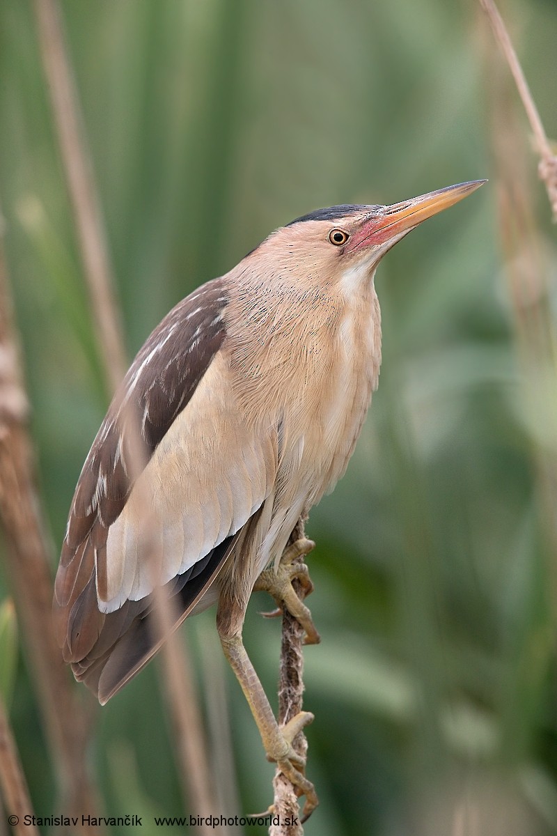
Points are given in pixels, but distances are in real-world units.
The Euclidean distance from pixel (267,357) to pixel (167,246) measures 6 inches.
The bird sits 19 inches from the camera.
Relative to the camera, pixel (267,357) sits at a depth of 19 inches.
